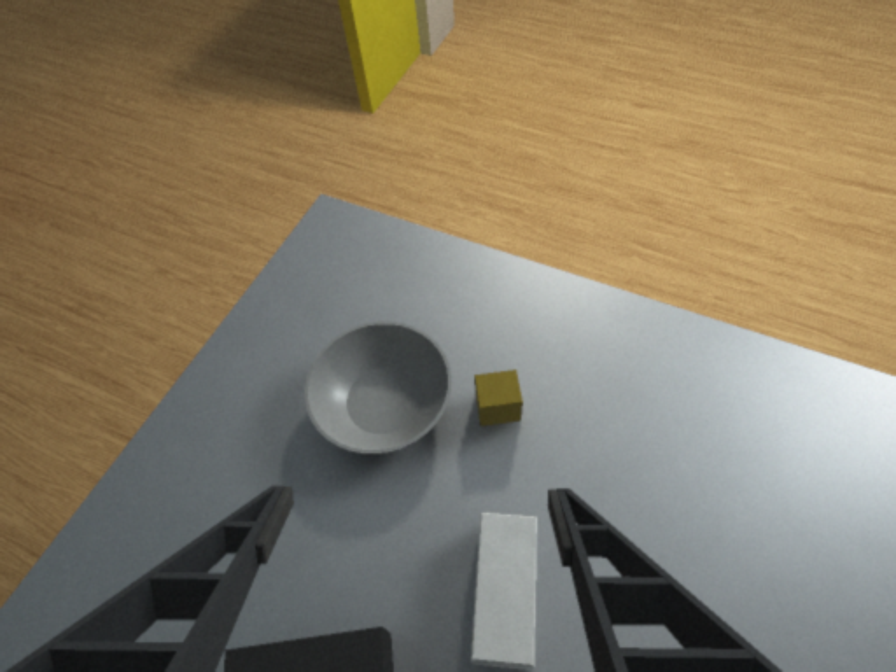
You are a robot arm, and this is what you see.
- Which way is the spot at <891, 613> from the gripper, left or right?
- Right.
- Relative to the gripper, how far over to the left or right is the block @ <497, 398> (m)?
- Right: 0.043m.
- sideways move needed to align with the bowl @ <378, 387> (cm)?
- Left: 5.9cm.
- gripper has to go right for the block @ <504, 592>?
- Yes.
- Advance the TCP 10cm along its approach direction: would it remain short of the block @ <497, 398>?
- Yes.
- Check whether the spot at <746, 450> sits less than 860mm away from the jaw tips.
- Yes.
